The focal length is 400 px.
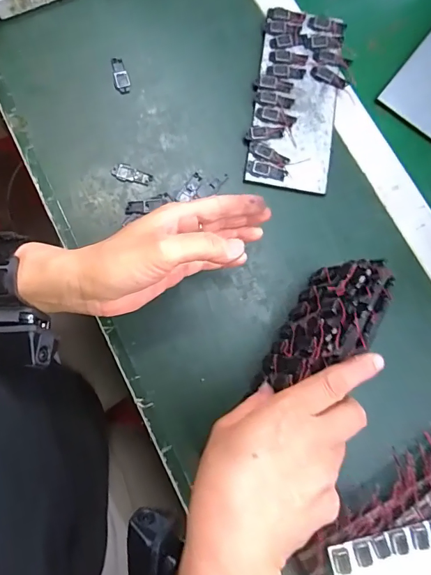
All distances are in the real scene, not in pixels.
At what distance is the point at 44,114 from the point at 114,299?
0.747 feet

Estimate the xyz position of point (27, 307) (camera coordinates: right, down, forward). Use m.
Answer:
(-0.146, 0.013, 0.290)

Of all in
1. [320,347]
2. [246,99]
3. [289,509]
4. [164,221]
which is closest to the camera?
[289,509]

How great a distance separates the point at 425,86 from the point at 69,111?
37.2 centimetres

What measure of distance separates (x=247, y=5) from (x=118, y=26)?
0.478 feet

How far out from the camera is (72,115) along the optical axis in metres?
0.370

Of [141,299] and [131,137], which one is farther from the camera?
[131,137]

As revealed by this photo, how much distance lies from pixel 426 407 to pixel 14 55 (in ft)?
1.702

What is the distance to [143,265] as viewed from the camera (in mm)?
258

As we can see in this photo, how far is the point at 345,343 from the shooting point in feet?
1.048

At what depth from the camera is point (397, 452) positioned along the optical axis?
1.314 ft

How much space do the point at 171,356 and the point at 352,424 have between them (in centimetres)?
15.1

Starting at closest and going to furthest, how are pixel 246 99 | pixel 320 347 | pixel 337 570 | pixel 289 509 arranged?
1. pixel 289 509
2. pixel 320 347
3. pixel 337 570
4. pixel 246 99

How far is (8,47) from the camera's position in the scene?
0.356 meters

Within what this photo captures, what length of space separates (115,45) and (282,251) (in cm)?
27.1

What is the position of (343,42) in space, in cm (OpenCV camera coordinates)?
(12.9, -26.2, 42.1)

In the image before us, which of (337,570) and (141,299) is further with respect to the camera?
(337,570)

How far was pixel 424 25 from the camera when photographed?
1.479 ft

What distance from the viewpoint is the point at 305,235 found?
40.9cm

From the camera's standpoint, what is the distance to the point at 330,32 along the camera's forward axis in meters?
0.419

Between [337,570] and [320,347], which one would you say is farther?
[337,570]

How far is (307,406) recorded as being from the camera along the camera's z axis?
287mm

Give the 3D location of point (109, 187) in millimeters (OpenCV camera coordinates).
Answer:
(-107, -101, 371)
